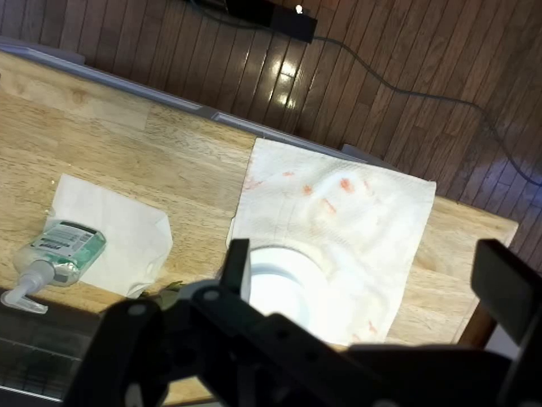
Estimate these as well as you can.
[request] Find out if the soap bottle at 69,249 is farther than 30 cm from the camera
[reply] yes
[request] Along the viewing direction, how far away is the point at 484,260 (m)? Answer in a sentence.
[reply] In camera coordinates, the point at 484,260 has a depth of 0.148 m.
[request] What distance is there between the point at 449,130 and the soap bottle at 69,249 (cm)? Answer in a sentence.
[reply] Measured point to point, the point at 449,130 and the soap bottle at 69,249 are 137.5 cm apart.
